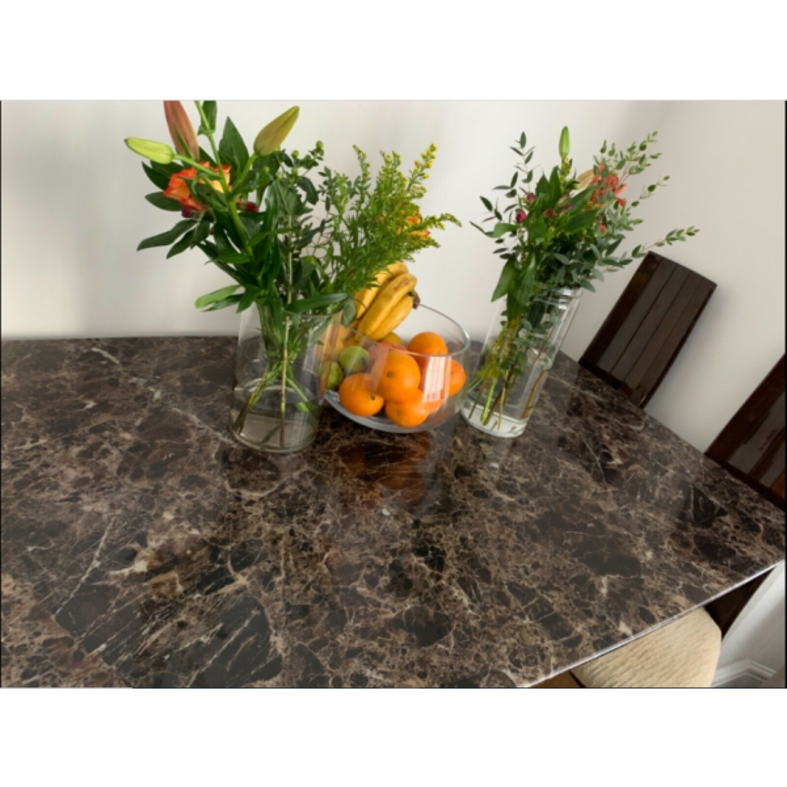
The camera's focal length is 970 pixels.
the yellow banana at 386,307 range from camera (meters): 1.71
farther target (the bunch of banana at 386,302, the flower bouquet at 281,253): bunch of banana
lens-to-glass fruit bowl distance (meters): 1.63
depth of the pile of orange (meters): 1.64
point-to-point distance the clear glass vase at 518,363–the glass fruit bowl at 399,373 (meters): 0.25
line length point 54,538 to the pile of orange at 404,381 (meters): 0.60
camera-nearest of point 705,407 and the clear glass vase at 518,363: clear glass vase at 518,363
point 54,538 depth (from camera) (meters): 1.39
